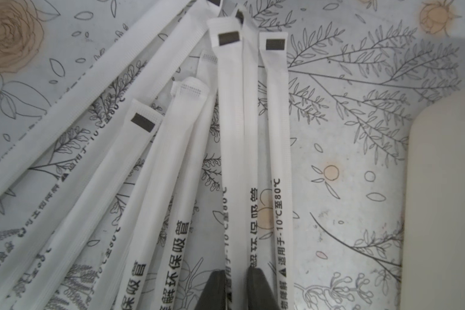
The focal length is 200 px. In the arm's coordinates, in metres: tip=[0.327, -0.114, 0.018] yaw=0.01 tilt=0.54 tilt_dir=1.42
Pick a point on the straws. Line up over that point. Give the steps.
Straws: at (280, 156)
Spot straight below the gripper: (232, 277)
Error right in the picture ≈ 0.025 m
Error up in the picture ≈ 0.054 m
Picture right, in the arm's axes = (cos(yaw), sin(yaw)) = (cos(0.01), sin(0.01)) = (1.000, 0.010)
Picture up, in the arm's axes = (-sin(yaw), cos(yaw)) = (-0.010, 1.000)
Move = error right × picture right + error up × picture up = 0.025 × (1.000, 0.010) + 0.054 × (-0.010, 1.000) = (0.024, 0.054) m
Target = tip + move = (0.327, -0.114) + (0.024, 0.054) = (0.351, -0.060) m
Distance to move = √(0.024² + 0.054²) = 0.059 m
Lined up before the move (within 0.02 m)? 0.059 ≥ 0.02, so no
